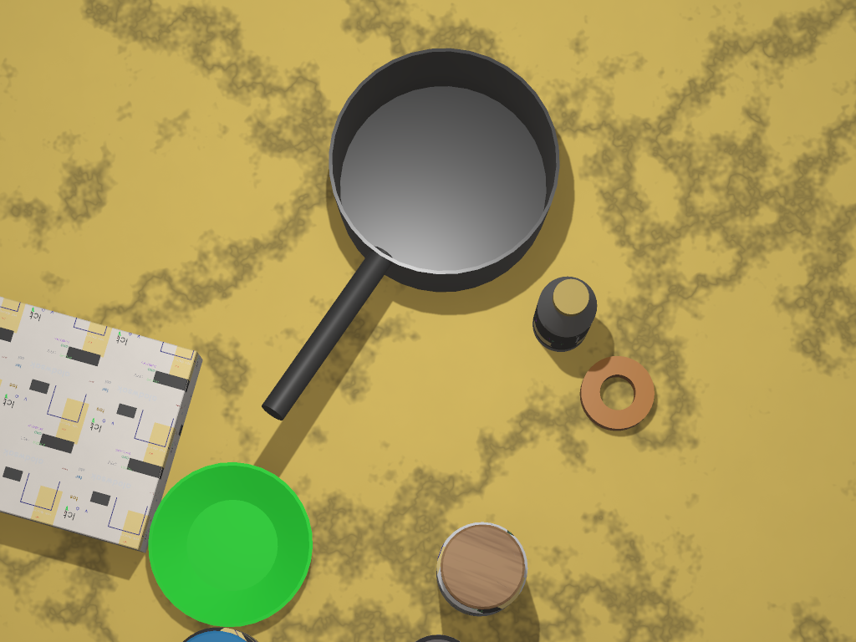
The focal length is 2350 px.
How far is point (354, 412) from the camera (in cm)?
211.7
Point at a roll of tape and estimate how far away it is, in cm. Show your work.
Pixel: (626, 373)
Edges: (580, 393), (654, 393)
Apparent size = 654 - 580 = 74 px
Actual size ≈ 6.6 cm
Distance = focal length * actual size / apparent size = 2350 * 6.6 / 74 = 209.6 cm
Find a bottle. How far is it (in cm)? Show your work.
Pixel: (564, 313)
Edges: (537, 302), (589, 325)
Apparent size = sqrt((589 - 537)^2 + (325 - 302)^2) = 57 px
Actual size ≈ 4.9 cm
Distance = focal length * actual size / apparent size = 2350 * 4.9 / 57 = 202.0 cm
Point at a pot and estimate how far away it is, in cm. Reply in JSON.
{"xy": [432, 185], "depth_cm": 214.4}
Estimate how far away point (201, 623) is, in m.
2.089
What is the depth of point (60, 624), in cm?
208.9
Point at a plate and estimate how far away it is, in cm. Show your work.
Pixel: (230, 544)
Edges: (230, 462), (230, 626)
Apparent size = 626 - 462 = 164 px
Actual size ≈ 14.4 cm
Distance = focal length * actual size / apparent size = 2350 * 14.4 / 164 = 206.3 cm
